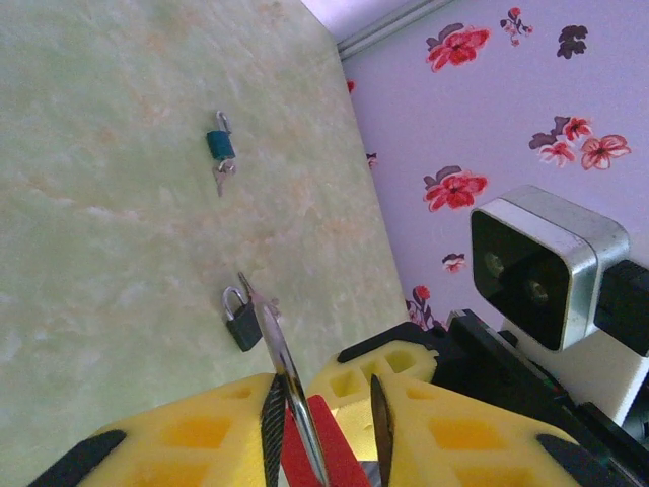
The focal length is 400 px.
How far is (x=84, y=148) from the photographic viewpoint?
0.25 meters

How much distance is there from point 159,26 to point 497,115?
1.963ft

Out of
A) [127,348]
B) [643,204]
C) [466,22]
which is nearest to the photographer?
[127,348]

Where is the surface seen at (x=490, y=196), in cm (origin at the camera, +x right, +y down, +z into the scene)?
(30.4, -8.6, 72.9)

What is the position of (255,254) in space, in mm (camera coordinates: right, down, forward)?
(-66, 10, 377)

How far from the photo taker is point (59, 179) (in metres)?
0.23

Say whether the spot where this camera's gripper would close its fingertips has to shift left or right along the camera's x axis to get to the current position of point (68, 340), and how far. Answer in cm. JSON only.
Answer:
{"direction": "left", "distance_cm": 13.8}

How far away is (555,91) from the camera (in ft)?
2.24

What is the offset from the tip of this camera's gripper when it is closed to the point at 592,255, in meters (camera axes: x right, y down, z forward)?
(0.073, -0.026, 0.013)

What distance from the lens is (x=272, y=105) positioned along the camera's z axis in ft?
1.63

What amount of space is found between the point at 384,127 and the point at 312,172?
344mm

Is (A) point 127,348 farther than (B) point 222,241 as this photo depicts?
No

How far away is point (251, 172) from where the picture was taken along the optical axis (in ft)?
1.36

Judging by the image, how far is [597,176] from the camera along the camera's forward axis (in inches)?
25.77

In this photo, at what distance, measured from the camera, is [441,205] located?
2.517 feet

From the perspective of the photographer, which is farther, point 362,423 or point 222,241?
point 222,241

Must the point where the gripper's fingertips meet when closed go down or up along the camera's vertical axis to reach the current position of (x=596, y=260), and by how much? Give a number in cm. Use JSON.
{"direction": "up", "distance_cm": 2.5}

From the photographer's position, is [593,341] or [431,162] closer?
[593,341]

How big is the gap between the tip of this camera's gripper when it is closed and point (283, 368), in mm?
15

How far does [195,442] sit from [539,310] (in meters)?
0.11

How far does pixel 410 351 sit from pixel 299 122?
0.45 metres

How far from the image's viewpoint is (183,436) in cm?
7.0

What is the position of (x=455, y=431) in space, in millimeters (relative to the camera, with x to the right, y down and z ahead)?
(24, 34, 71)

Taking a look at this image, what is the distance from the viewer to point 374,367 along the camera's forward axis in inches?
6.20

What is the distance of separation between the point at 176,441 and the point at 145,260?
0.22 m

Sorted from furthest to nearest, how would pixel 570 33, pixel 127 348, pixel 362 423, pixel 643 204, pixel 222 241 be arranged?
pixel 570 33
pixel 643 204
pixel 222 241
pixel 127 348
pixel 362 423

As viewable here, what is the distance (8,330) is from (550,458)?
228 mm
